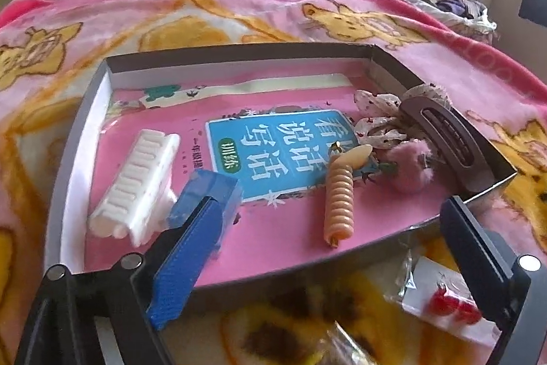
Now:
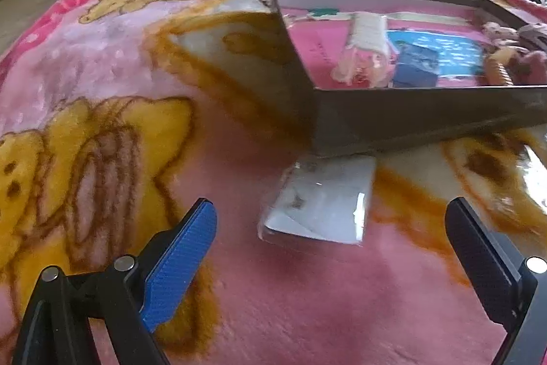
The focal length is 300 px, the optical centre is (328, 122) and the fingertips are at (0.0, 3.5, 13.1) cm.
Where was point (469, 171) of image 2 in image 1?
[246, 354]
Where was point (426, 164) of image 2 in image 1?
[194, 344]
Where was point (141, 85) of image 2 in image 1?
out of view
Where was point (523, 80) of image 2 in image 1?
[386, 185]
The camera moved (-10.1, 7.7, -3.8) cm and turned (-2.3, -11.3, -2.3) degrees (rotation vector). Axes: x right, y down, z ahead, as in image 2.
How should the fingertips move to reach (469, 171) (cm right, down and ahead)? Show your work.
Match in image 1: (246, 354)
Lens distortion: too large to triangulate
Depth ≈ 15.6 cm
Right of the camera ≈ 8.1 cm
Down from the camera ≈ 2.8 cm
Offset = (right, down, depth) - fingertips = (8.1, 2.8, 15.6) - (0.0, 3.5, 13.1) = (8.1, -0.7, 2.5) cm
Between the fingers? no
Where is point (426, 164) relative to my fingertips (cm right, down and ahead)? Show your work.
Match in image 1: (194, 344)
Lens distortion: too large to triangulate
Depth ≈ 15.8 cm
Right of the camera ≈ 5.4 cm
Down from the camera ≈ 2.3 cm
Offset = (right, down, depth) - fingertips = (5.4, 2.3, 15.8) - (0.0, 3.5, 13.1) = (5.4, -1.2, 2.7) cm
Between the fingers? no
